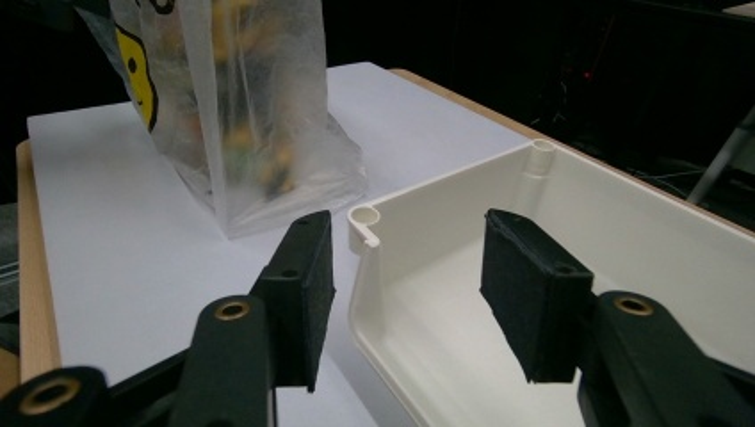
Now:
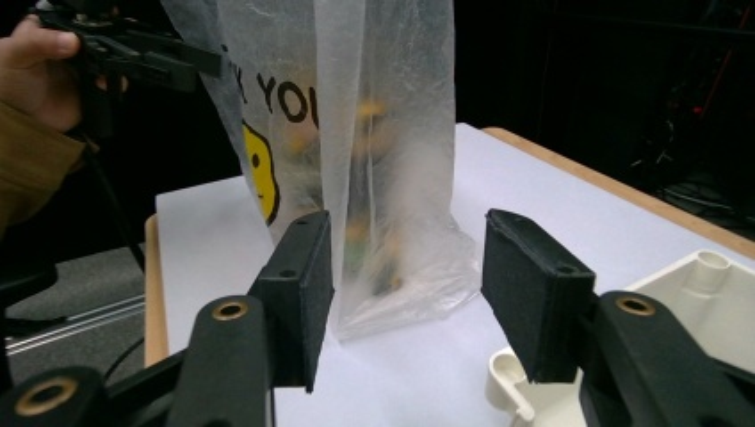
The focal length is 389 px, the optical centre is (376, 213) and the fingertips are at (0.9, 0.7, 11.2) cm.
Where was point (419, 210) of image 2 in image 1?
[299, 109]
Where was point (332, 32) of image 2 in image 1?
out of view
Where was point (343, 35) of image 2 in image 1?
out of view
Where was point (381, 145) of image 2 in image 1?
[251, 36]
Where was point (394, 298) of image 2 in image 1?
[284, 199]
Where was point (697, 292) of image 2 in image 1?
[532, 174]
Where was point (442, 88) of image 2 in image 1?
out of view
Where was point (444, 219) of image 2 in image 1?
[322, 117]
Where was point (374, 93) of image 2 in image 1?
out of view
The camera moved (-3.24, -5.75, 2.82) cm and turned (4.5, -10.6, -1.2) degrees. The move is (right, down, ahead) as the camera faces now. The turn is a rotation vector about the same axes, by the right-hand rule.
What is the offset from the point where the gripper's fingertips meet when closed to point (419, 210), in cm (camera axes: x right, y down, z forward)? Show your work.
Match in image 1: (299, 109)
Lens distortion: small
Corrected for the turn = (299, 109) rotated by (-4.5, 10.6, 1.2) degrees = (374, 142)
Shift in y = 142 - 210 = -68 px
Pixels from centre = 142 - 213 = -71 px
Depth = (focal length * move down - pixels from centre * move ahead) / shift = (389 * (-5.75) - (-71) * 2.82) / (-68) = (-2236.75 - (-200.22)) / (-68) = -2036.53 / (-68) = 29.9 cm
Right of the camera = (x - centre x) * depth / focal length = (419 - 376) * 29.9 / 389 = 3.3 cm
Down from the camera = (y - centre y) * depth / focal length = (210 - 213) * 29.9 / 389 = -0.2 cm
From the fingertips = (right, down, depth) - fingertips = (3.3, -0.2, 29.9) - (0.9, 0.7, 11.2) = (2.4, -0.9, 18.7) cm
Would closing now pinch that exact spot? no
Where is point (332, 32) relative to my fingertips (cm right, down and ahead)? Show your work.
Match in image 1: out of view, so can't triangulate
Depth ~ 19.6 cm
Right of the camera = (x - centre x) * depth / focal length = (332 - 376) * 19.6 / 389 = -2.2 cm
Down from the camera = (y - centre y) * depth / focal length = (32 - 213) * 19.6 / 389 = -9.1 cm
From the fingertips = (right, down, depth) - fingertips = (-2.2, -9.1, 19.6) - (0.9, 0.7, 11.2) = (-3.1, -9.8, 8.4) cm
Would closing now pinch that exact spot? no
